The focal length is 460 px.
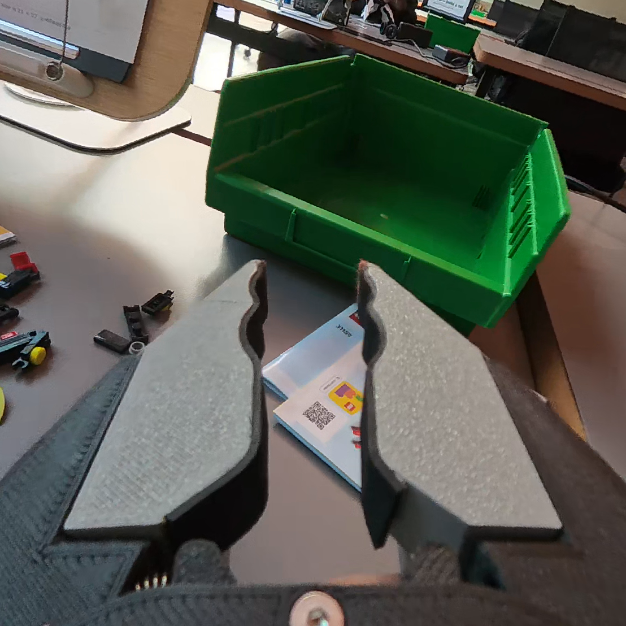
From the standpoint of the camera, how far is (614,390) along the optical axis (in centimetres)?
26.1

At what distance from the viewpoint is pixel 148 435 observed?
7.7cm

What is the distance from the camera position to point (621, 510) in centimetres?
6.6

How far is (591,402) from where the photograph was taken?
246mm

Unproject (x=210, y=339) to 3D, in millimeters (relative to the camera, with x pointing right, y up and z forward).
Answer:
(-22, -5, 99)

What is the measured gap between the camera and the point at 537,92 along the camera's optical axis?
154.5 centimetres

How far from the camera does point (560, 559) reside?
0.060 m

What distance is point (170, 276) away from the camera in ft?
0.918

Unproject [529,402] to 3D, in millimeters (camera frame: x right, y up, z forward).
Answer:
(40, -16, 84)

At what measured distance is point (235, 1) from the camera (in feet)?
4.843

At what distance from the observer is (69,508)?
6.6 cm

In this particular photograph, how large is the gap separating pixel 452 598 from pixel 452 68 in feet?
5.577

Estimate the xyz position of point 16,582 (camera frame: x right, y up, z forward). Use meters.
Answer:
(-0.037, -0.033, 0.057)
